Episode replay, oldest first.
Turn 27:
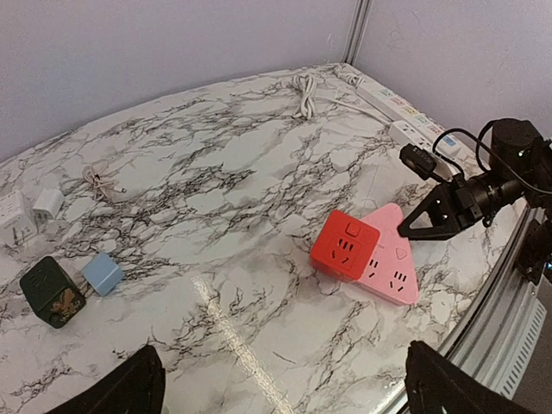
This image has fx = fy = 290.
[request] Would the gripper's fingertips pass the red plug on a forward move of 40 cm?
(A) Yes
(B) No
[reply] A
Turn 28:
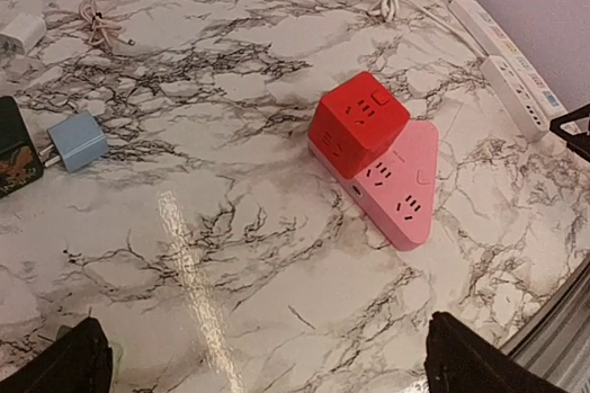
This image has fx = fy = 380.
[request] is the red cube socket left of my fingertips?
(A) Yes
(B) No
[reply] B
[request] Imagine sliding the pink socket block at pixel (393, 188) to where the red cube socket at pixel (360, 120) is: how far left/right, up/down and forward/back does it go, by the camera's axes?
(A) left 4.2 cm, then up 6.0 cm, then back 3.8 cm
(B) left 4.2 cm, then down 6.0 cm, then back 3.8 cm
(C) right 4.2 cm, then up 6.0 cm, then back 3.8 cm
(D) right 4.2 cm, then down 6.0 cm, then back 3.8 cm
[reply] A
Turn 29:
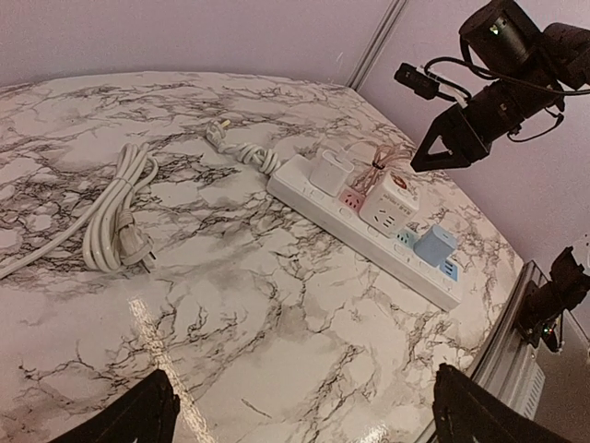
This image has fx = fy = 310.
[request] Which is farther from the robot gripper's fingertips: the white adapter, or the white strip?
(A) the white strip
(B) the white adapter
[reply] B
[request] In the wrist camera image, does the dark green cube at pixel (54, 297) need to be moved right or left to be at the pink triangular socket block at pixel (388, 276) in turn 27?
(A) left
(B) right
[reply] B
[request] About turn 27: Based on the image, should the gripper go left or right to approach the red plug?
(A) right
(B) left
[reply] A
